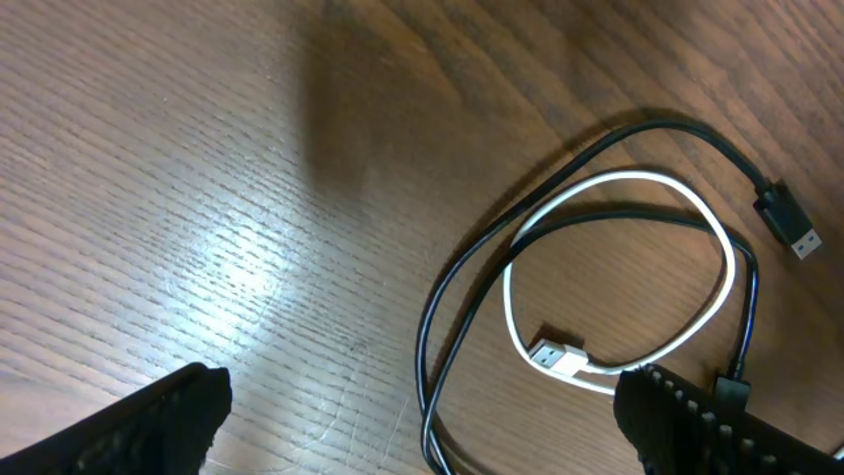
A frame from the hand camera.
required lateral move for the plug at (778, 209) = right
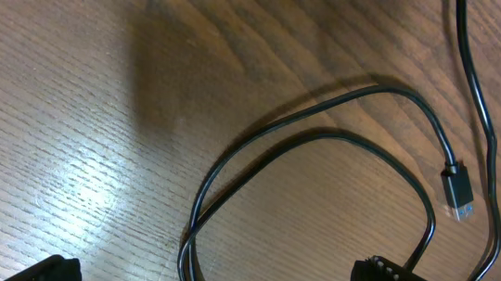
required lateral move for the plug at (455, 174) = right
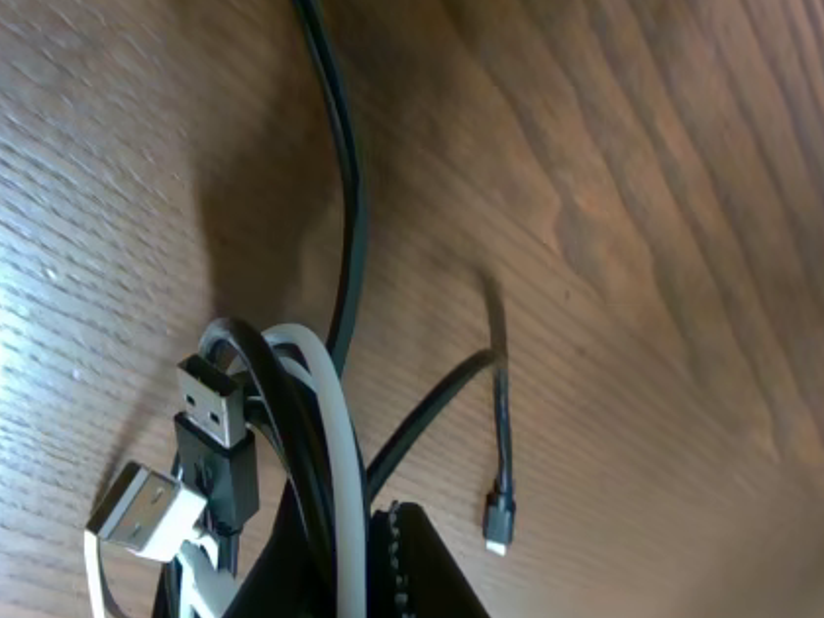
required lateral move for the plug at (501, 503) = right
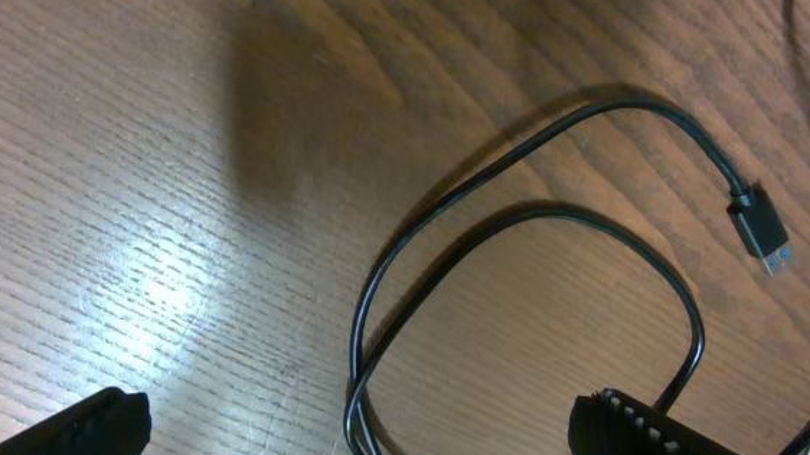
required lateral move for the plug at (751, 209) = right
